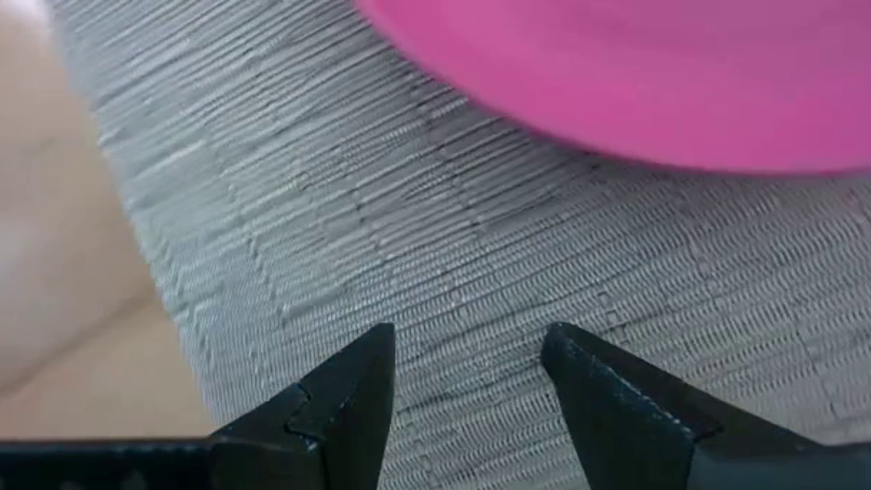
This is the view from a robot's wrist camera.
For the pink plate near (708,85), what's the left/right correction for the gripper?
43 mm right
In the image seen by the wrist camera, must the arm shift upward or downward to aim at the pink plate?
up
